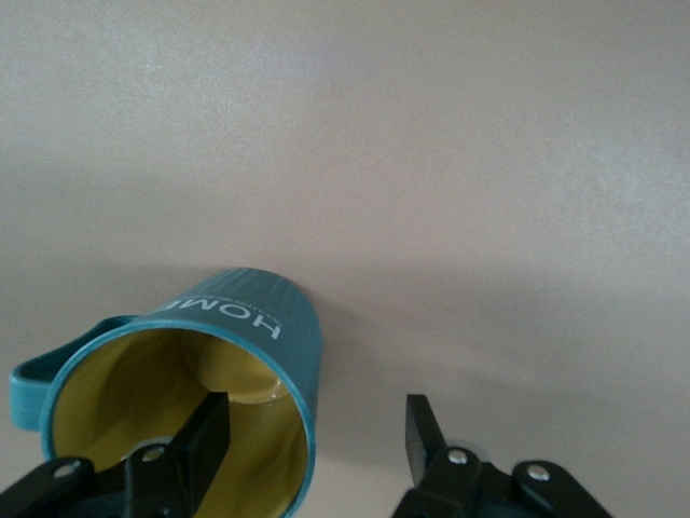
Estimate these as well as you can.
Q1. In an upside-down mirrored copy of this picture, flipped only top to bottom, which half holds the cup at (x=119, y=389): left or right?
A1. Left

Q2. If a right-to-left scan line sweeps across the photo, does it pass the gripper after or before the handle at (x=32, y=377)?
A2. Before

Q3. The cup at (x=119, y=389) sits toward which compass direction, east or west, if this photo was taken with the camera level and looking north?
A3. West

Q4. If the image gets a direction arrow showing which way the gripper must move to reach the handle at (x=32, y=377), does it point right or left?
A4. Left

